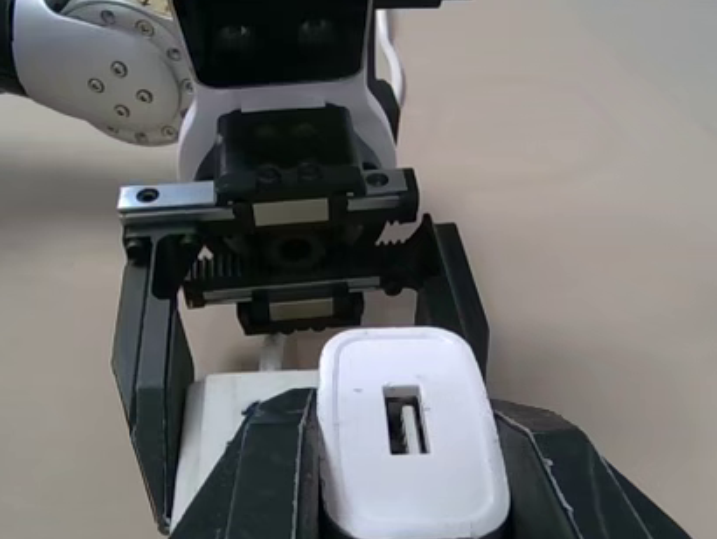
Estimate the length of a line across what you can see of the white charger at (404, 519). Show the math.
Real size ≈ 2.0 cm
Edge pixels: (328, 523), (506, 516)
Size in the image = sqrt((506 - 328)^2 + (523 - 516)^2) = 178 px
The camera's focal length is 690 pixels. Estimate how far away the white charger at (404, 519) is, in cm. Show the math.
Distance from the camera = focal length * real size / size in the image = 690 * 2.0 / 178 = 7.8 cm
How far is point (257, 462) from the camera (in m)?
0.072
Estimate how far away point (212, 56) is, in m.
0.151
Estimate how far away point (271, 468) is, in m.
0.071
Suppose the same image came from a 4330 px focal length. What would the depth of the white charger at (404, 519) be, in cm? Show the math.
Distance from the camera = focal length * real size / size in the image = 4330 * 2.0 / 178 = 48.7 cm
